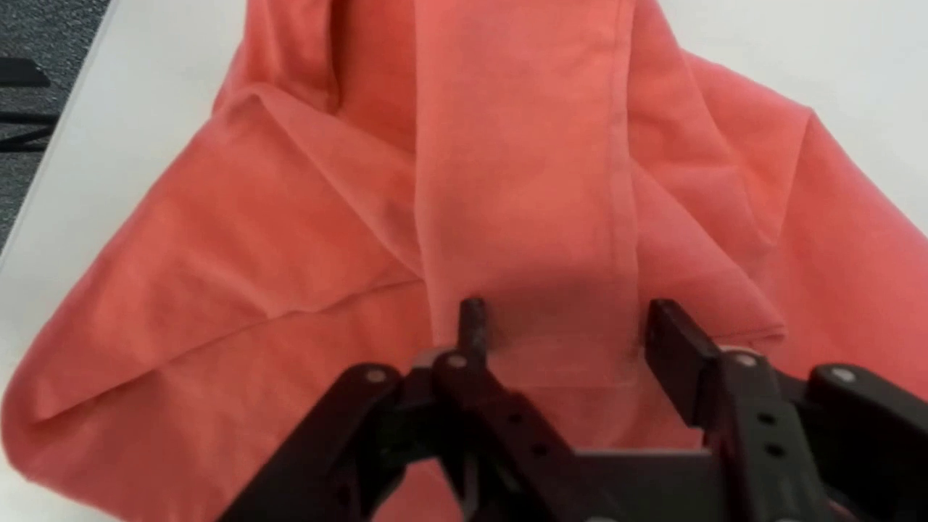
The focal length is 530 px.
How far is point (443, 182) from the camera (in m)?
0.16
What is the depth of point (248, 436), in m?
0.23
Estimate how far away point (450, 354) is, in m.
0.13
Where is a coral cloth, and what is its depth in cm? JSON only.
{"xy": [452, 149], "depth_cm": 15.6}
